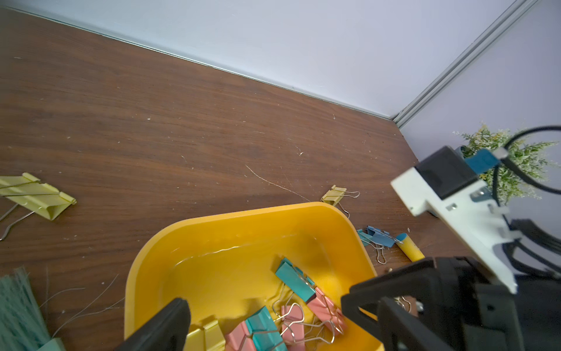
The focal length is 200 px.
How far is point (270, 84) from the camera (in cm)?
48.4
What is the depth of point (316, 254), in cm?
29.5
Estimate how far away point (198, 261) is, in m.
0.228
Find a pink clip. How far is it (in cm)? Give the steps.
Location: (322, 306)
Edge pixels: (319, 319), (334, 304)
Size in the image = √((334 − 319)² + (319 − 304)²) = 21 px
Physical size ≈ 2.8 cm
Distance = focal length × physical size ÷ size in the image = 200 × 2.8 ÷ 21 = 26.7 cm
